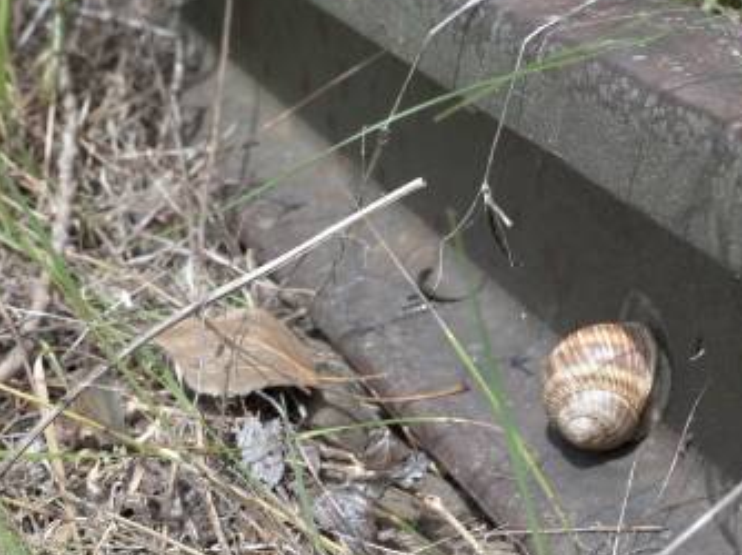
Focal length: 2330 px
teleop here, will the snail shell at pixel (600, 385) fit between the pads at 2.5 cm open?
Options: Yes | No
No
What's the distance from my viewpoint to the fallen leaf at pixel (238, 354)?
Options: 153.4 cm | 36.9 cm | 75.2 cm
75.2 cm
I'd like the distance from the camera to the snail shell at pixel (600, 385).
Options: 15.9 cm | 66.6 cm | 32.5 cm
66.6 cm
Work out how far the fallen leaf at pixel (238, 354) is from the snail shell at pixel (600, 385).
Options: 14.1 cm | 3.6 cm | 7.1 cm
14.1 cm
